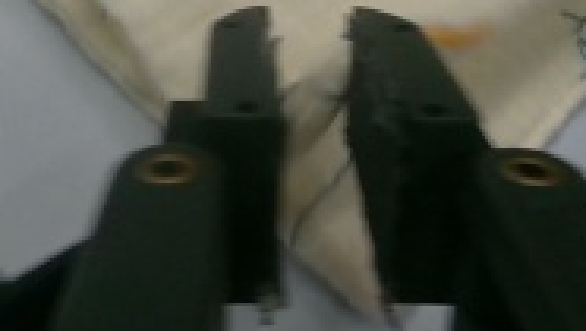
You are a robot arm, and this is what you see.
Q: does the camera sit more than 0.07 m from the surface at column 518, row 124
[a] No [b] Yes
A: b
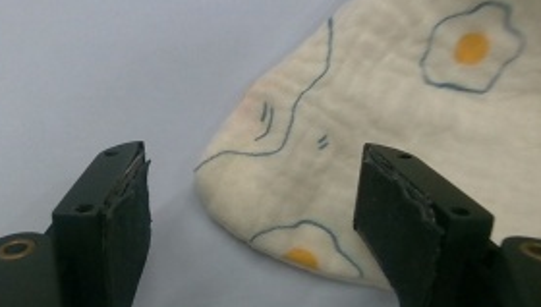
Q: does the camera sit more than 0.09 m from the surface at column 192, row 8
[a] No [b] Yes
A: b
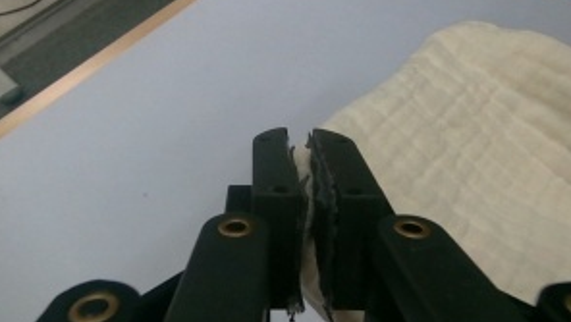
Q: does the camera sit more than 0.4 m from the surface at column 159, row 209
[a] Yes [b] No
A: b
